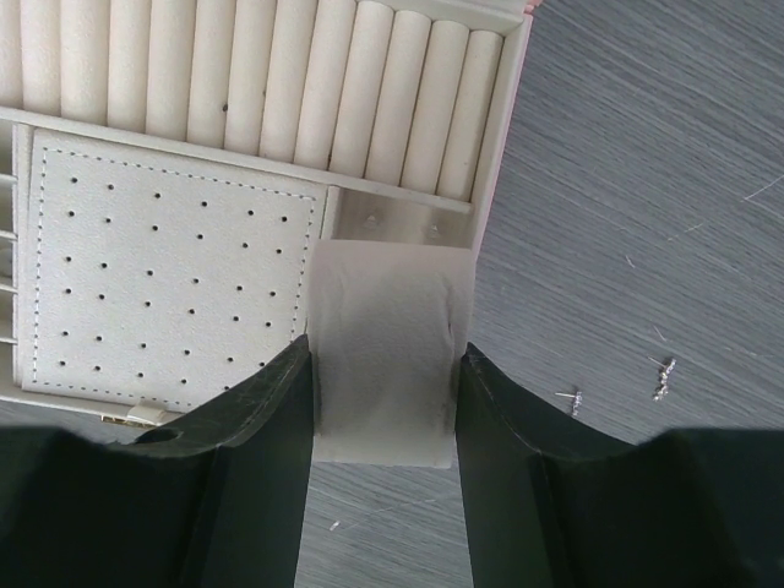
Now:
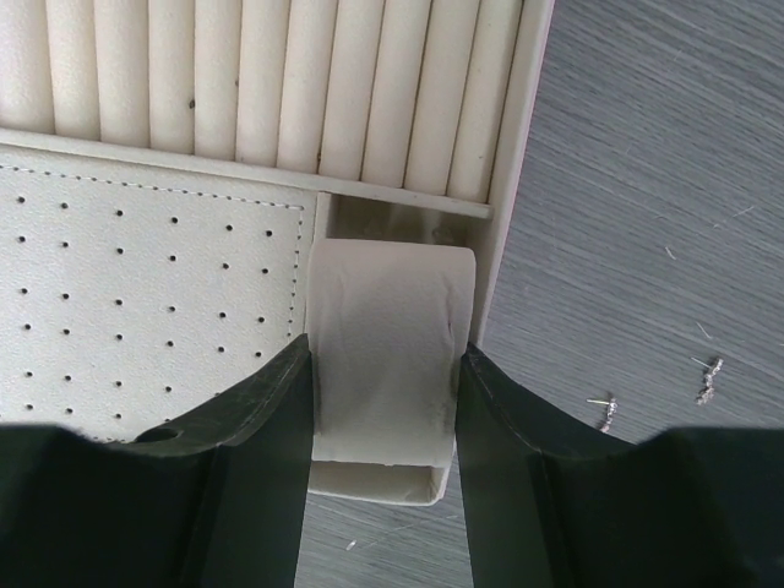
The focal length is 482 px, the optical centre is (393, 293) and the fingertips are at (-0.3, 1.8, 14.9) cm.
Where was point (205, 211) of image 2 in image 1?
[231, 197]
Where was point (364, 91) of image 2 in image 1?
[370, 103]
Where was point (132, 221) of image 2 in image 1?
[168, 203]
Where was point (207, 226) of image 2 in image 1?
[232, 210]
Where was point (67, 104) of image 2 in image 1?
[120, 102]
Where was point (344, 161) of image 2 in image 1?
[351, 160]
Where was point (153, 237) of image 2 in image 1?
[185, 217]
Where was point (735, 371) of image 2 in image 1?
[687, 371]
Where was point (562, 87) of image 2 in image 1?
[539, 113]
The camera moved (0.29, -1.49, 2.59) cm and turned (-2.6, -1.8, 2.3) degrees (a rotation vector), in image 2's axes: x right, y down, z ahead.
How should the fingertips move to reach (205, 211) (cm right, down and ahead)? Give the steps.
Same point in image 1: (231, 197)
Lens distortion: small
Without the rotation = (231, 197) rotated by (2.6, 1.8, -2.3) degrees = (242, 181)
Disparity in x = 242 - 205 = 37 px
Pixels from centre = 242 - 393 = -151 px
Depth = (focal length * move right - pixels from centre * move ahead) / disparity = (482 * 0.29 - (-151) * 2.59) / 37 = (139.78 - (-391.09)) / 37 = 530.87 / 37 = 14.3 cm
Right of the camera = (x - centre x) * depth / focal length = (205 - 393) * 14.3 / 482 = -5.6 cm
Down from the camera = (y - centre y) * depth / focal length = (211 - 293) * 14.3 / 482 = -2.4 cm
From the fingertips = (right, down, depth) - fingertips = (-5.6, -2.4, 14.3) - (-0.3, 1.8, 14.9) = (-5.3, -4.2, -0.6) cm
Between the fingers? no
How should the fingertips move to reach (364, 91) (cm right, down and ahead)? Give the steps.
Same point in image 1: (370, 103)
Lens distortion: small
Without the rotation = (370, 103) rotated by (2.6, 1.8, -2.3) degrees = (377, 78)
Disparity in x = 377 - 364 = 13 px
Pixels from centre = 377 - 393 = -16 px
Depth = (focal length * move right - pixels from centre * move ahead) / disparity = (482 * 0.29 - (-16) * 2.59) / 13 = (139.78 - (-41.44)) / 13 = 181.22 / 13 = 13.9 cm
Right of the camera = (x - centre x) * depth / focal length = (364 - 393) * 13.9 / 482 = -0.8 cm
Down from the camera = (y - centre y) * depth / focal length = (91 - 293) * 13.9 / 482 = -5.8 cm
From the fingertips = (right, down, depth) - fingertips = (-0.8, -5.8, 13.9) - (-0.3, 1.8, 14.9) = (-0.5, -7.6, -1.0) cm
Between the fingers? no
